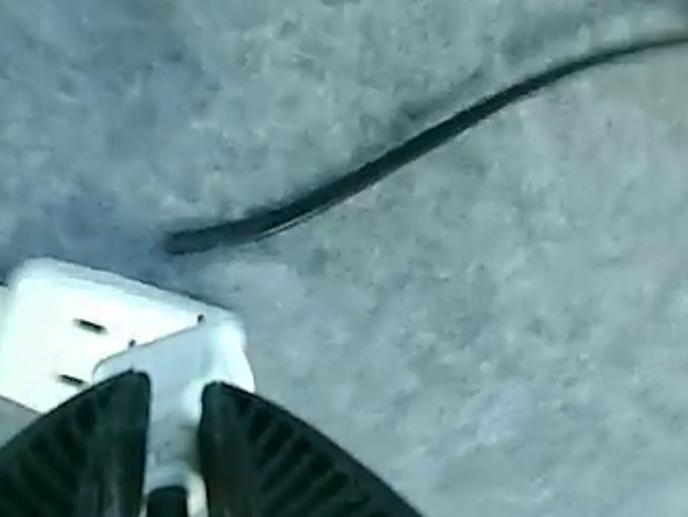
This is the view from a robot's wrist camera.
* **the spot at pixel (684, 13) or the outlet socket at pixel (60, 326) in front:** The outlet socket at pixel (60, 326).
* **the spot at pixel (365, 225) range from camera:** 23.6 cm.
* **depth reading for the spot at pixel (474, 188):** 24.4 cm.
